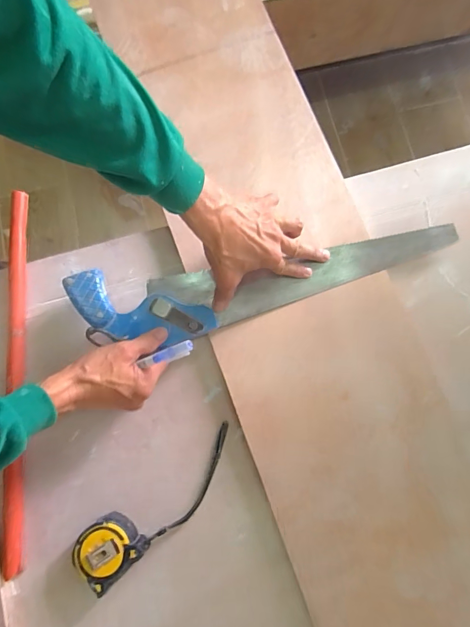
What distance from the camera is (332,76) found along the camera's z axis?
1215 millimetres

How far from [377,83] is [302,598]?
51.83 inches

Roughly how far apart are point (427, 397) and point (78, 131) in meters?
0.468

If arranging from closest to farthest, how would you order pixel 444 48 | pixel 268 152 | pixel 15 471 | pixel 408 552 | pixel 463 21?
pixel 408 552 < pixel 15 471 < pixel 268 152 < pixel 463 21 < pixel 444 48

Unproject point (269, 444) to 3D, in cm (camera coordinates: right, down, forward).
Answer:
(4.1, 15.7, 47.4)

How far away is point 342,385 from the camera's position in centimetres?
49.2

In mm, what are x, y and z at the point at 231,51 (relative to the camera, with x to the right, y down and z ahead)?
(-4, -388, 586)

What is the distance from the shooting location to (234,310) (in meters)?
0.503

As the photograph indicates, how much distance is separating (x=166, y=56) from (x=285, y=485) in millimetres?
613

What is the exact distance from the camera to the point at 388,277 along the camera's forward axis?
51.1 cm

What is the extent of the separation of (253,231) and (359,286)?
0.172 metres

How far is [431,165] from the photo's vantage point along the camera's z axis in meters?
0.552

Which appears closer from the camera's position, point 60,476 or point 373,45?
point 60,476

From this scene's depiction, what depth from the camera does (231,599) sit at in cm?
45.1

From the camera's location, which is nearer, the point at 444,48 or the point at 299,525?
the point at 299,525

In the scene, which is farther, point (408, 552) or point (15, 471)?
point (15, 471)

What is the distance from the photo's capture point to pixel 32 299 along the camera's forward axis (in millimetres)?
532

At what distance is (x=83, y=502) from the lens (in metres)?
0.477

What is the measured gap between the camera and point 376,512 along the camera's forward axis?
44.2cm

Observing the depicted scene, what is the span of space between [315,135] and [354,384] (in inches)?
13.60

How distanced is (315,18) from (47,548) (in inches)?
42.21

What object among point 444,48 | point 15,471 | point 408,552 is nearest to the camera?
point 408,552

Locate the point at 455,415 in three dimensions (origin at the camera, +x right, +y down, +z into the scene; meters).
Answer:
(0.271, 0.126, 0.476)
